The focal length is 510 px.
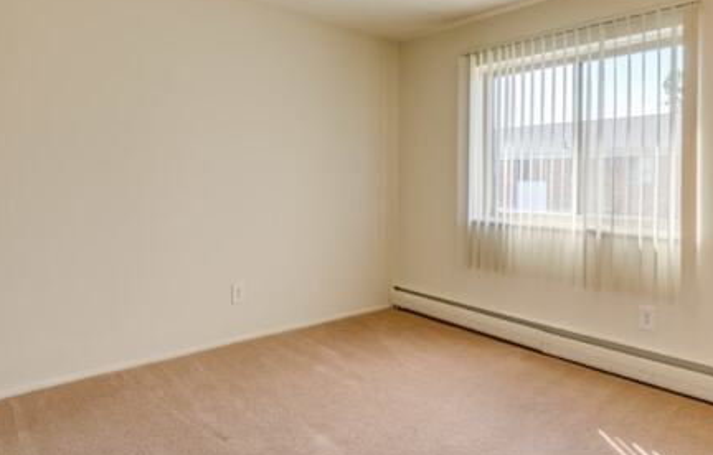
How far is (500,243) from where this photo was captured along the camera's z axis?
3.39 meters

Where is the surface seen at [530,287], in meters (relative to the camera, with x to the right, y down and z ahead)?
(1.14, 0.39, 3.25)

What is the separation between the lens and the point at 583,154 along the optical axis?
2811 mm

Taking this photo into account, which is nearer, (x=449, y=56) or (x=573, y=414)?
(x=573, y=414)

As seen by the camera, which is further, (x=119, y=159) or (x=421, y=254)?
(x=421, y=254)

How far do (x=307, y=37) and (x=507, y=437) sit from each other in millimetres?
2851

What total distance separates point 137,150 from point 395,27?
6.64ft

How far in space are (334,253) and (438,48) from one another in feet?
5.81

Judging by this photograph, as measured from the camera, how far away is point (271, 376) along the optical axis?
287 centimetres

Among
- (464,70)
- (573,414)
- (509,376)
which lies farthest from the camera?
(464,70)

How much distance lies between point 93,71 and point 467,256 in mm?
2596

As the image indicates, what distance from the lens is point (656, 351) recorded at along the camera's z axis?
2.64 metres

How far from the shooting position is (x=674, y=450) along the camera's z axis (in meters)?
2.02

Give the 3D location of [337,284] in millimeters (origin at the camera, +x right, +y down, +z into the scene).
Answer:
(-135, 427, 3955)

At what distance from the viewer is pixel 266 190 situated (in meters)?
3.50

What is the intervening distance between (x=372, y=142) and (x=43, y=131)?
7.26 ft

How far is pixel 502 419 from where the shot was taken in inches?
91.8

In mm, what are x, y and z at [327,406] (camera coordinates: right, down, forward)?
(-129, 849, 2519)

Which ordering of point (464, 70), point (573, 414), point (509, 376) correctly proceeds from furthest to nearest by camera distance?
point (464, 70)
point (509, 376)
point (573, 414)

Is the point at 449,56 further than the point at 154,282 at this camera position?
Yes

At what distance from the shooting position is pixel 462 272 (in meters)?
3.72

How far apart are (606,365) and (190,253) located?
8.28 ft

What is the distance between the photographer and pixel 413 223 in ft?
13.4
